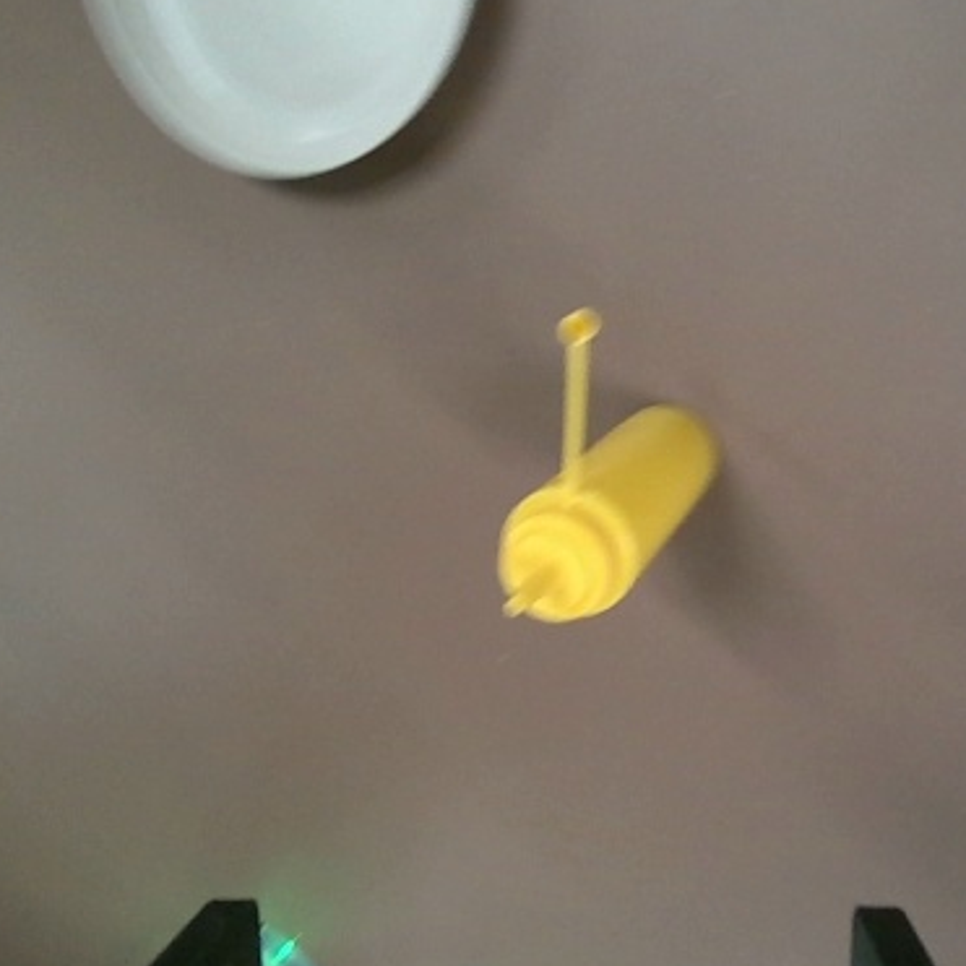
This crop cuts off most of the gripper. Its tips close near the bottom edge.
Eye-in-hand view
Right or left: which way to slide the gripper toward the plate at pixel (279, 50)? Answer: left
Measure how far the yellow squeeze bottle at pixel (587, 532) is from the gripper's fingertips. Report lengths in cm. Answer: 18.5 centimeters
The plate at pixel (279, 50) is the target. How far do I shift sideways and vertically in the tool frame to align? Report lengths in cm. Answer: left: 14.8 centimeters, then up: 25.9 centimeters
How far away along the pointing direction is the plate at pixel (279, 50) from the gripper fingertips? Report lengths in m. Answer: 0.330 meters
